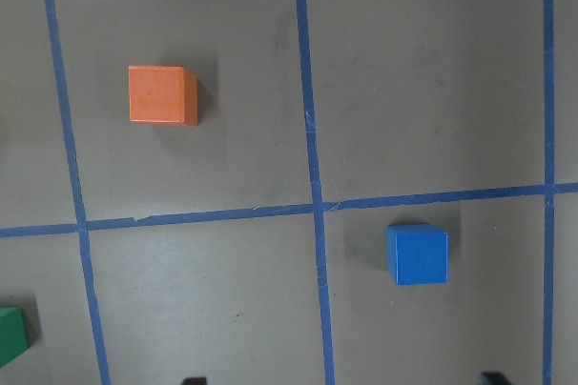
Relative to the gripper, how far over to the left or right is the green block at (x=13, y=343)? Left 0.320 m
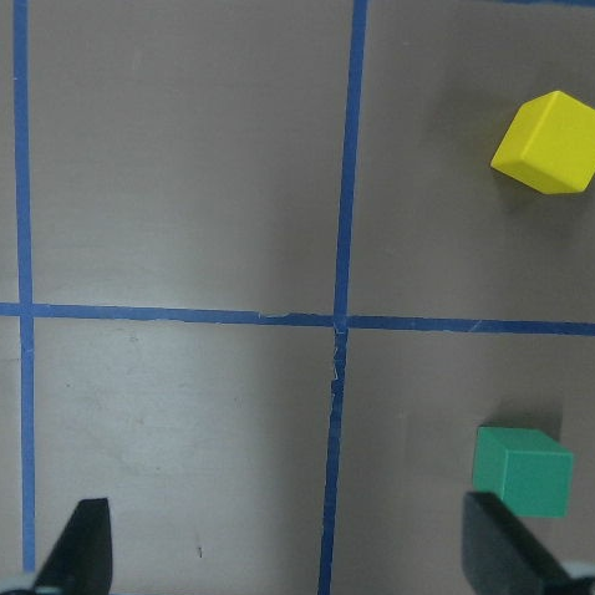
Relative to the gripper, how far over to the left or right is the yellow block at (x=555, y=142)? Right 0.195 m
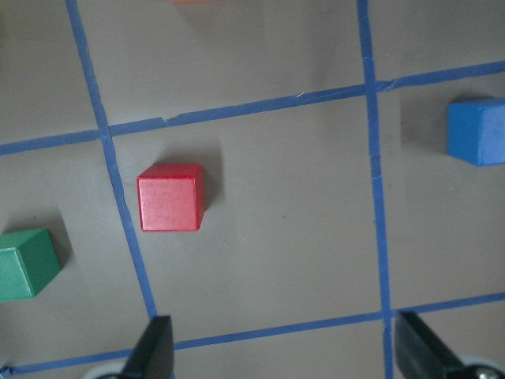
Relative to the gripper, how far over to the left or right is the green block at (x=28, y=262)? Left 0.214 m
